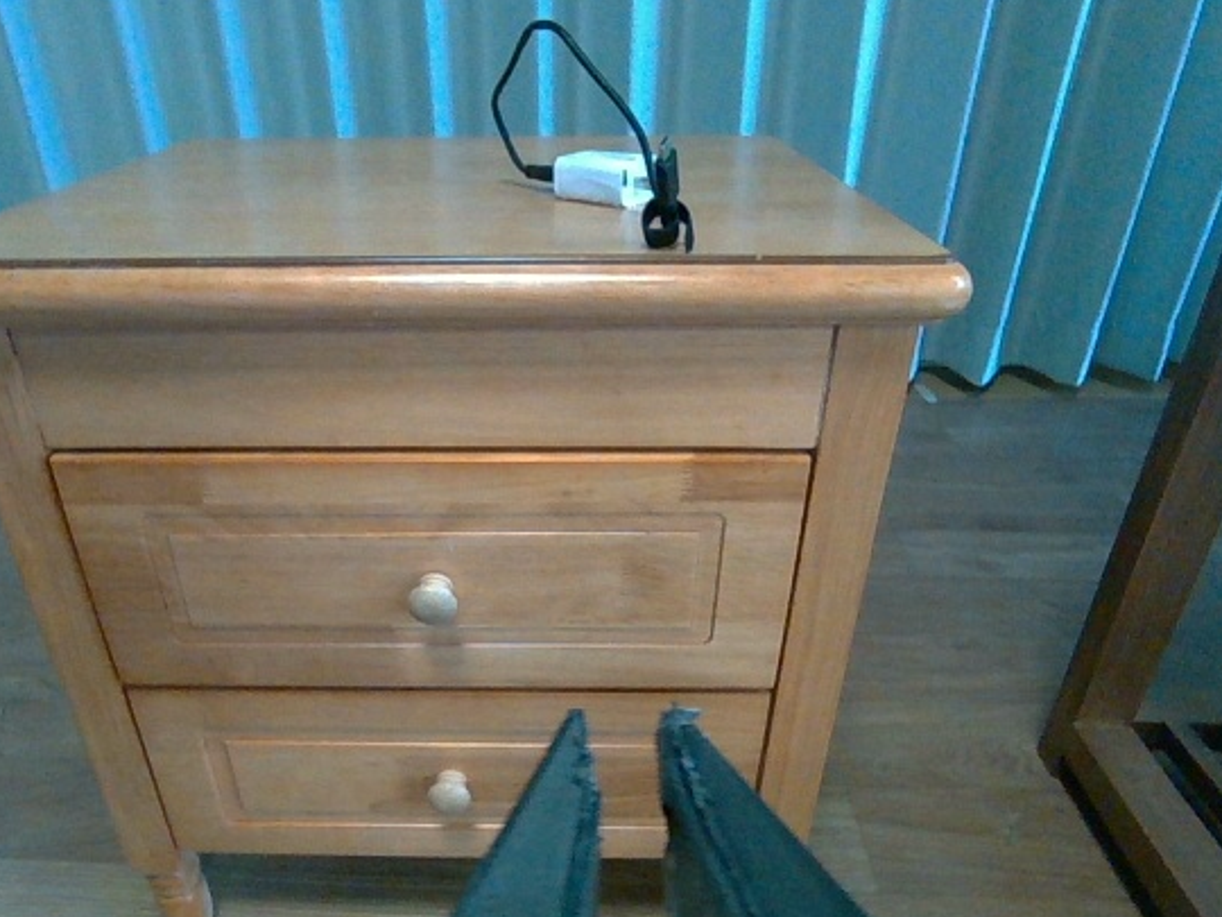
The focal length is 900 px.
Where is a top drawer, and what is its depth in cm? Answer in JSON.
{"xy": [351, 388], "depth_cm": 41.5}
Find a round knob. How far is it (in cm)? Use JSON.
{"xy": [431, 598], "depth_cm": 45.2}
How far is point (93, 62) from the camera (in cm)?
130.5
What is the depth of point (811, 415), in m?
0.416
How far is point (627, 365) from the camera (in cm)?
40.6
